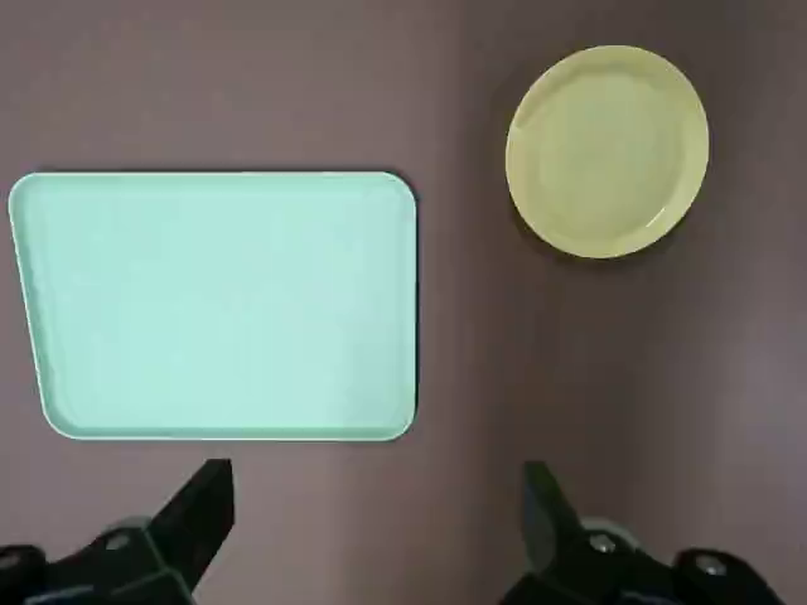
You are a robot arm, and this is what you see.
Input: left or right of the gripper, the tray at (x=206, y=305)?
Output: Left
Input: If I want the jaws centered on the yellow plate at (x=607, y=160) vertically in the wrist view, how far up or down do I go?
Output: Up 0.151 m
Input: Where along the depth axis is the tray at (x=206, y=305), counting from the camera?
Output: Roughly 0.484 m
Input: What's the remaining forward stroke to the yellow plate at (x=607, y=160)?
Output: Roughly 0.325 m
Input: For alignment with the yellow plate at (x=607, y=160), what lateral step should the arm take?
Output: Right 0.191 m
